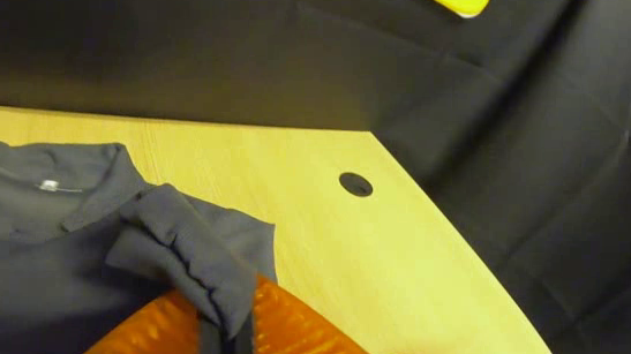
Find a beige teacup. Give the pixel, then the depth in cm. I can't tell, because I don't see any beige teacup.
